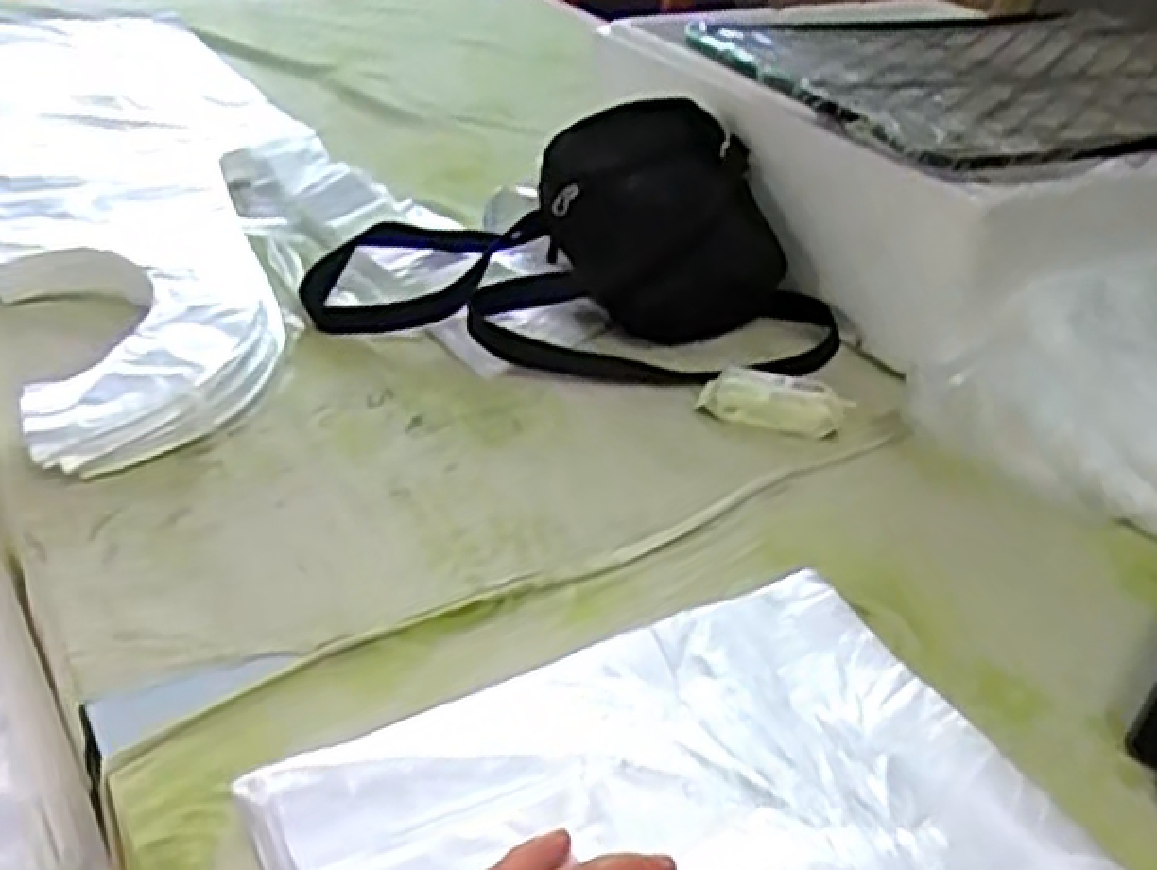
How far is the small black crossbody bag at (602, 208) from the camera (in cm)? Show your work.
Edge pixels: (304, 309), (831, 309)
True size: about 39.3 cm
Size in the image = 831 - 304 = 527 px
Focal length: about 1160 px
Distance = focal length * true size / size in the image = 1160 * 39.3 / 527 = 86.5 cm
